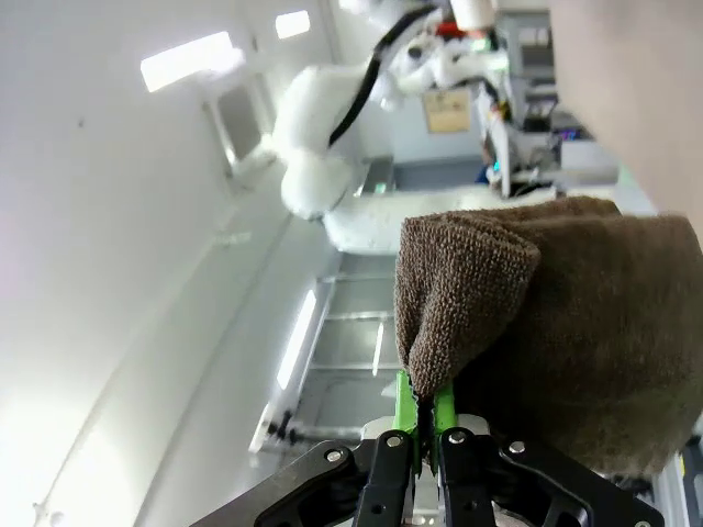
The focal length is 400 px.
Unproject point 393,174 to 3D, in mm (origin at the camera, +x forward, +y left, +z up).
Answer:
(5323, -659, 1380)

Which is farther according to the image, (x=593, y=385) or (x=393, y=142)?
(x=393, y=142)

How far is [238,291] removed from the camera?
266.3cm

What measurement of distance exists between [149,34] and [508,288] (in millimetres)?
2508

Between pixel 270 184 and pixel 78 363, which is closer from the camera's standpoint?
pixel 78 363

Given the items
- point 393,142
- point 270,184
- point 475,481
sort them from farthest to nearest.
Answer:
point 393,142, point 270,184, point 475,481

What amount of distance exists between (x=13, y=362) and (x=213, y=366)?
130.8 centimetres

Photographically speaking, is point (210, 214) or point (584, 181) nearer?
point (584, 181)

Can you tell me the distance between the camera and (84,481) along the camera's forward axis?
4.340ft

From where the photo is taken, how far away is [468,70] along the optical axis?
1.869m

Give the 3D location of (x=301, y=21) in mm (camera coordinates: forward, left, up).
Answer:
(3873, 494, 2855)

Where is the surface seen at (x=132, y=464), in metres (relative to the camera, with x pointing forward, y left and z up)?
(1.614, 1.041, -0.927)

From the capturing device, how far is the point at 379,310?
380.3 cm

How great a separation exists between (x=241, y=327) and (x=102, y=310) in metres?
1.131

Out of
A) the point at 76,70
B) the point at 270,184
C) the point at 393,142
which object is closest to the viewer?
the point at 76,70

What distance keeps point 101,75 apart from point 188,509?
2372mm

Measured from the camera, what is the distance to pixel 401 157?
521.7 cm

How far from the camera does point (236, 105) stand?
273.3 centimetres

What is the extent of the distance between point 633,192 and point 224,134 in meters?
2.540

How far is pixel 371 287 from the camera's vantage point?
4036mm

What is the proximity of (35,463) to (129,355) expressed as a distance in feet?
2.396

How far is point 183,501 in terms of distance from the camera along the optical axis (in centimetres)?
187.8

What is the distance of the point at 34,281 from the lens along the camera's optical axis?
125.8 centimetres
